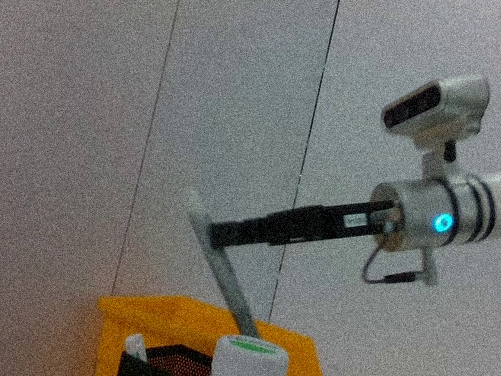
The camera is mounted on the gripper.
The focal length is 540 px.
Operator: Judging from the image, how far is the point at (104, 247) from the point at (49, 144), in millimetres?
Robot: 134
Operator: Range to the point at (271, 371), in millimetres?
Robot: 222
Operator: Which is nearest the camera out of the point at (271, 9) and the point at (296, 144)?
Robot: point at (271, 9)
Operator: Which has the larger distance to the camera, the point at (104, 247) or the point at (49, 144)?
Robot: point at (104, 247)
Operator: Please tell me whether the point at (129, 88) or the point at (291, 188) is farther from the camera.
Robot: point at (291, 188)
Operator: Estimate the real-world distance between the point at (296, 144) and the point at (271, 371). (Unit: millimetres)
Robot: 728
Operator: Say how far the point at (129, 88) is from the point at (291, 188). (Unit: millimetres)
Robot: 429
